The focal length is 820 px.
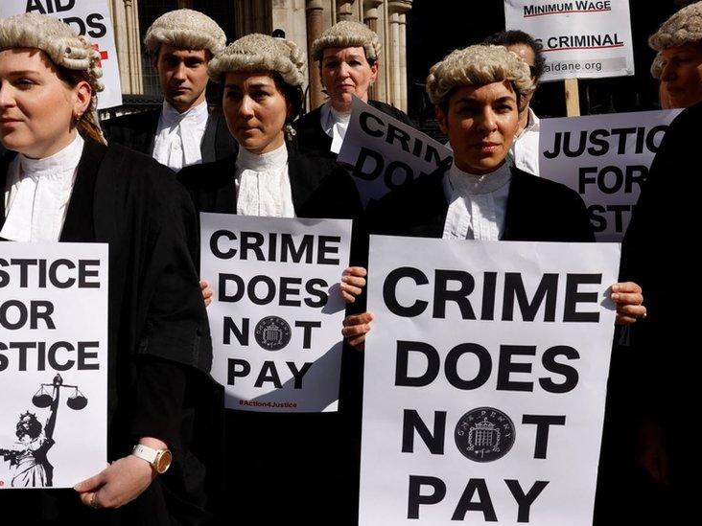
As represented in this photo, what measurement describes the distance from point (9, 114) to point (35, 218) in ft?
0.99

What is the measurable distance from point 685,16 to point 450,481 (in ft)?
6.85

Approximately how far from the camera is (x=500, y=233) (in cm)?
276

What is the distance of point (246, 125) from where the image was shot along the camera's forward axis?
124 inches

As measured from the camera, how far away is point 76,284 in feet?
7.13

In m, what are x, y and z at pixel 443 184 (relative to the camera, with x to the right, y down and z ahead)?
(0.32, -0.27, 2.87)

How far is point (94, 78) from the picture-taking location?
2.38m

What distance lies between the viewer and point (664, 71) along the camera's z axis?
345 cm

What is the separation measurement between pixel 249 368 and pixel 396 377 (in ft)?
2.39

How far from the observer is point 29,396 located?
7.15 ft

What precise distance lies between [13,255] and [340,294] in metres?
1.11

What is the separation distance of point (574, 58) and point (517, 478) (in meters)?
3.09

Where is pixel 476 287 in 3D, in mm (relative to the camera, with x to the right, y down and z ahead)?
(359, 72, 2388)

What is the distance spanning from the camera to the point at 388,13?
22306mm

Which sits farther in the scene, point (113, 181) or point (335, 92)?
point (335, 92)

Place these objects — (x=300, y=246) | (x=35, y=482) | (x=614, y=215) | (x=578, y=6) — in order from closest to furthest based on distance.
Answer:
1. (x=35, y=482)
2. (x=300, y=246)
3. (x=614, y=215)
4. (x=578, y=6)

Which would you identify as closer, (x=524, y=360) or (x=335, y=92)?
(x=524, y=360)

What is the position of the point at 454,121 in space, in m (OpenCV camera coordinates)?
(0.34, -0.47, 2.77)

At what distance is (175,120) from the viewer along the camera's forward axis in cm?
428

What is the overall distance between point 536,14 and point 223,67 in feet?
7.97

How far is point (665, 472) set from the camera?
251 cm

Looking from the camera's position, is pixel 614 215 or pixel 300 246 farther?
pixel 614 215

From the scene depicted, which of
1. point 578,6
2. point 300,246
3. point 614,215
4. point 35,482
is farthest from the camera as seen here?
point 578,6
